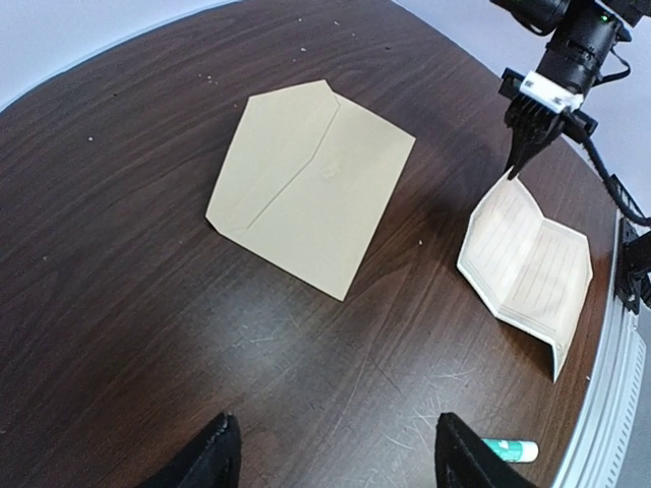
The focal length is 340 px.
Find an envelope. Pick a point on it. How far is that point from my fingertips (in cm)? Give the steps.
Where the fingertips would meet: at (338, 431), depth ≈ 9.3 cm
Envelope: at (312, 167), depth ≈ 31.0 cm
Ahead = object depth - fingertip depth = 31.0 - 9.3 = 21.7 cm
Right of the fingertips ≈ -2.1 cm
Down from the fingertips ≈ -13.3 cm
Distance = √(ahead² + right² + down²) = √(21.7² + (-2.1)² + (-13.3)²) = 25.5 cm
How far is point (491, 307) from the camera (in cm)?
30.7
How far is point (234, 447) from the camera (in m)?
0.093
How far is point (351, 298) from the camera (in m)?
0.269
